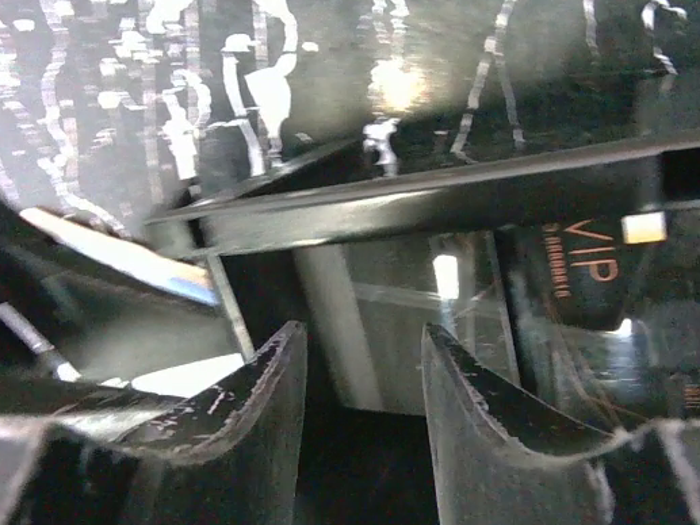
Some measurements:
**Question:** The surface at (412,499) and the surface at (253,62): distance? No need to be exact. Answer in a sentence.
**Answer:** The actual distance between the surface at (412,499) and the surface at (253,62) is close to 0.15 metres.

**Question:** Please identify which of the surface at (443,25) and the surface at (412,499) is nearest the camera. Answer in a sentence.
**Answer:** In the comparison between the surface at (443,25) and the surface at (412,499), the closer to the camera is the surface at (443,25).

**Question:** the depth at the surface at (126,347)? No need to be exact. Answer in a sentence.
**Answer:** From the viewpoint of this photo, the surface at (126,347) is 0.21 metres away.

**Question:** What's the distance from my viewpoint to the surface at (81,200)? No need to be exact. Tell me briefly.
**Answer:** The camera depth at the surface at (81,200) is 0.25 metres.

**Question:** How far is the surface at (609,379) from where the picture was taken? No need to be exact. Answer in a sentence.
**Answer:** The picture puts the surface at (609,379) at a depth of 0.15 metres.

